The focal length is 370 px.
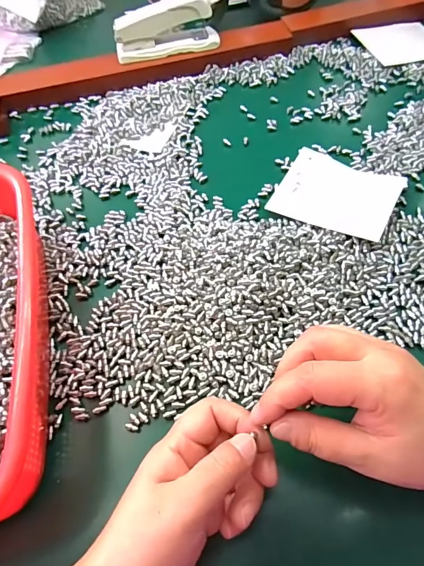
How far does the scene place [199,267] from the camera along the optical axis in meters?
0.329

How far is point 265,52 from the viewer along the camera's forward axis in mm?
494

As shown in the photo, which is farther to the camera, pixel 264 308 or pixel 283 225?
pixel 283 225

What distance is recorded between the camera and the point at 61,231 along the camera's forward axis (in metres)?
0.374

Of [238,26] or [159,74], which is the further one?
[238,26]

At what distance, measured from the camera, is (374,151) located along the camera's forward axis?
395mm

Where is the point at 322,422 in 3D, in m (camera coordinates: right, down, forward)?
(0.060, 0.076, 0.194)

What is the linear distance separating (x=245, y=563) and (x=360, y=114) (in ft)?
1.491

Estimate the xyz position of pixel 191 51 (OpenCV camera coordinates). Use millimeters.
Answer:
(-24, -283, 476)

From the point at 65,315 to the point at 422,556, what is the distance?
1.027ft

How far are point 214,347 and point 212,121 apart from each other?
28.6 cm

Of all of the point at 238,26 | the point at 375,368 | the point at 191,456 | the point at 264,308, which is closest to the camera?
the point at 375,368

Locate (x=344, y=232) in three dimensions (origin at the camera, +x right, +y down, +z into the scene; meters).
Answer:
(0.121, -0.046, 0.334)

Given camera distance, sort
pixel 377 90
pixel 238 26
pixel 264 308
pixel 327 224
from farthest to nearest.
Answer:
pixel 238 26, pixel 377 90, pixel 327 224, pixel 264 308

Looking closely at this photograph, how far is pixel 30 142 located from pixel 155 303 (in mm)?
279

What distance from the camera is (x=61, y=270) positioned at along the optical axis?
0.347m

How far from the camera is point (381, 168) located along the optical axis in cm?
38.1

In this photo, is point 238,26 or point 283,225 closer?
point 283,225

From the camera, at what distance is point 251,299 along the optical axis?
0.984 ft

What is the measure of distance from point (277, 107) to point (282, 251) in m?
0.224

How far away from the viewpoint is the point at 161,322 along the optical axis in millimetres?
309

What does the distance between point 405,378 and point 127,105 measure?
1.392ft

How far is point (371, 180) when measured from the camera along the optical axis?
0.363 meters
